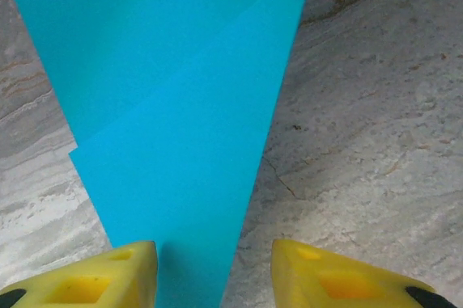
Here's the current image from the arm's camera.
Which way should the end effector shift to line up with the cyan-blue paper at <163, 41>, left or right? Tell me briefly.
Hmm, left.
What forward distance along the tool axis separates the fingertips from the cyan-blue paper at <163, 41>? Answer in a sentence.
That'd be 5.0 cm.
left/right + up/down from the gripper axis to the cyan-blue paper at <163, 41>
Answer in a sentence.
You'd move 1.8 cm left and 5.4 cm up.
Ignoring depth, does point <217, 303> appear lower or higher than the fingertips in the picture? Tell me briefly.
Point <217, 303> is lower in the picture.
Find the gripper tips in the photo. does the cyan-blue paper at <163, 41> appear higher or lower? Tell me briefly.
The cyan-blue paper at <163, 41> is higher in the photo.
